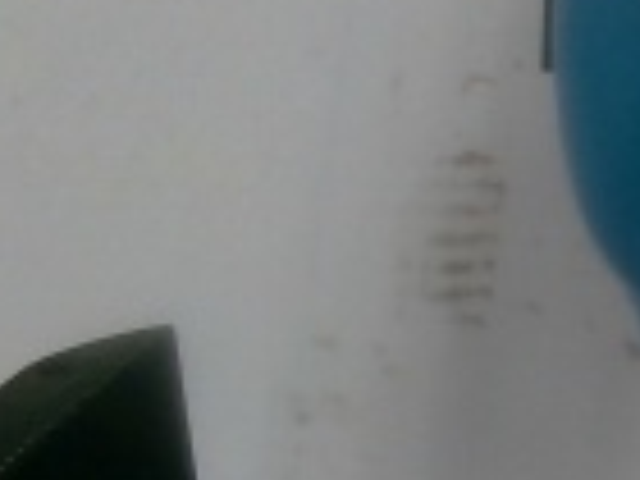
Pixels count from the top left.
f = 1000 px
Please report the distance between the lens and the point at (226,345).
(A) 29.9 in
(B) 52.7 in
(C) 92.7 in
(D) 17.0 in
(D) 17.0 in
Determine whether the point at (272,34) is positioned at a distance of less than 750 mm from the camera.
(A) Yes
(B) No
(A) Yes
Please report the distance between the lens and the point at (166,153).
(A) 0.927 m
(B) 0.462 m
(B) 0.462 m
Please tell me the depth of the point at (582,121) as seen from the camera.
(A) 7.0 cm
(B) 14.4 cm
(B) 14.4 cm
